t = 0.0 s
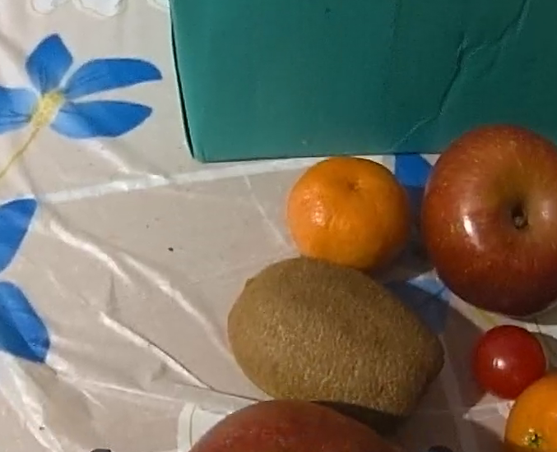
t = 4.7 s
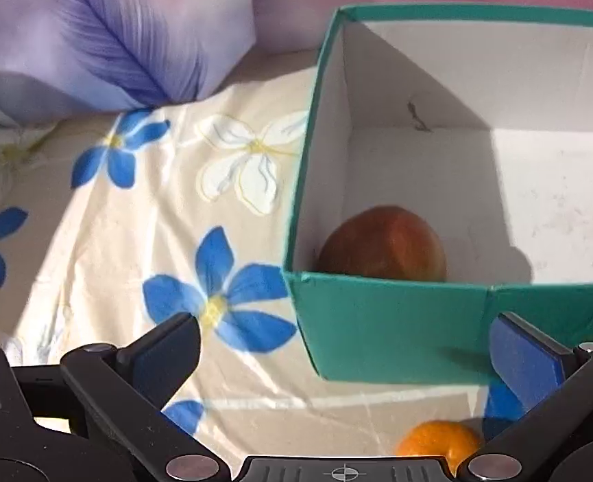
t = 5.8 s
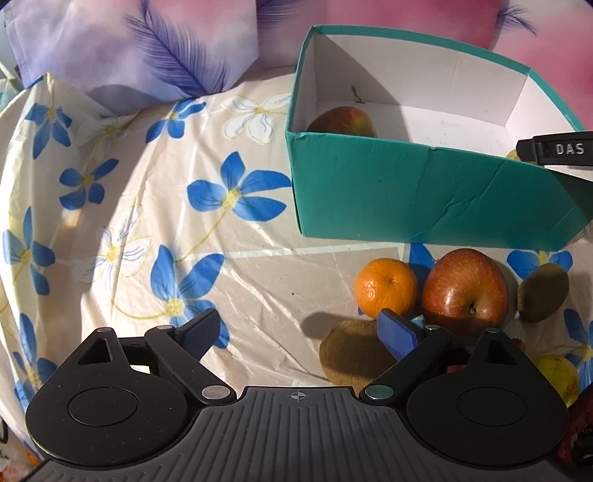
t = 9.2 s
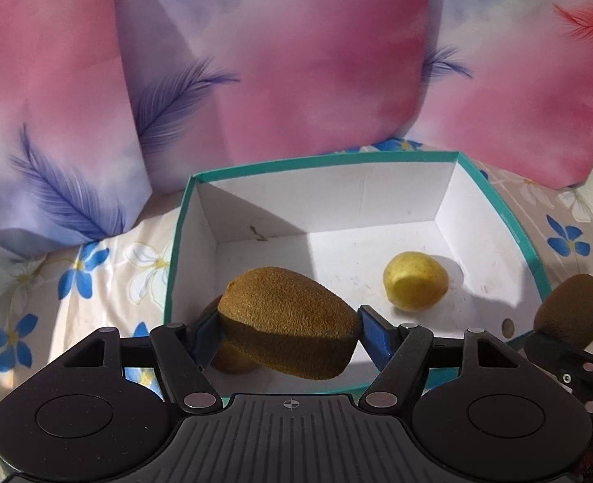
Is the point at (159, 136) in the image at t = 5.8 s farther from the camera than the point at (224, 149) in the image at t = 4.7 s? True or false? false
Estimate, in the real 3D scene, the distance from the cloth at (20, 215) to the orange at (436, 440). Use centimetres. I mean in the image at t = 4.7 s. 36.3 cm
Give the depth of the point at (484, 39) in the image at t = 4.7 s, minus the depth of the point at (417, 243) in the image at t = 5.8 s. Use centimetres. 8.6 cm
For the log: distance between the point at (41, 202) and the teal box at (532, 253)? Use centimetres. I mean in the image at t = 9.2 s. 54.4 cm
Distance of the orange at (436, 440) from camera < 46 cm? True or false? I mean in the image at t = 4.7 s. true
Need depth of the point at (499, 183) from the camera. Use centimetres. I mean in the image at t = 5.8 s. 13.5 cm
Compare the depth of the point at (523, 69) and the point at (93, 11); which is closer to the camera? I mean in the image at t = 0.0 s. the point at (523, 69)
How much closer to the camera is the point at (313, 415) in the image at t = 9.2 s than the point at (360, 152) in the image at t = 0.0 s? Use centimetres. 20.9 cm
